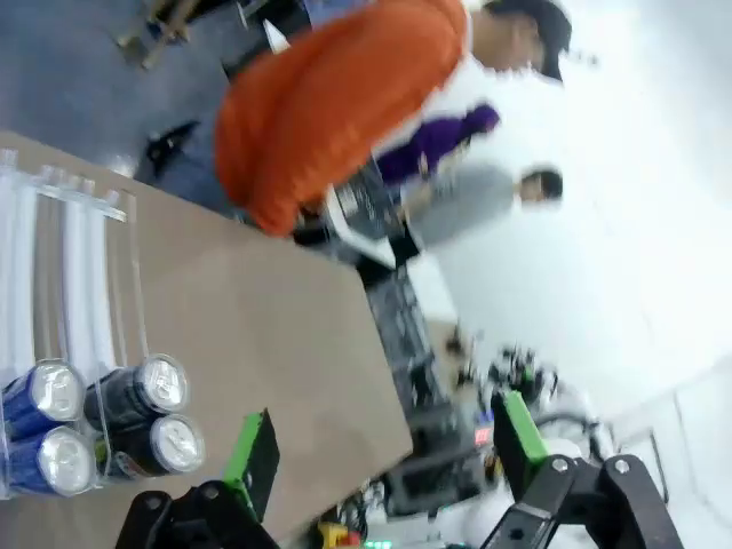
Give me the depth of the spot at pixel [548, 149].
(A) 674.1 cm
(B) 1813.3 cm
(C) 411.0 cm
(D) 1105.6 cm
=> C
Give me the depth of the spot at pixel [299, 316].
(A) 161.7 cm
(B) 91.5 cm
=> B
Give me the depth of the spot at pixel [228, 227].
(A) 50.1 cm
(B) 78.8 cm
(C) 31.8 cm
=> B
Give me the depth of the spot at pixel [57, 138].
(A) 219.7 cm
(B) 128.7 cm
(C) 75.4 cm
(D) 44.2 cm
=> B
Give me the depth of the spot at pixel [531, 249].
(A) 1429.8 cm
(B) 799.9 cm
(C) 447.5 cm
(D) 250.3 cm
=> C
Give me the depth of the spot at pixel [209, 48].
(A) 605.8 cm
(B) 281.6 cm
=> B
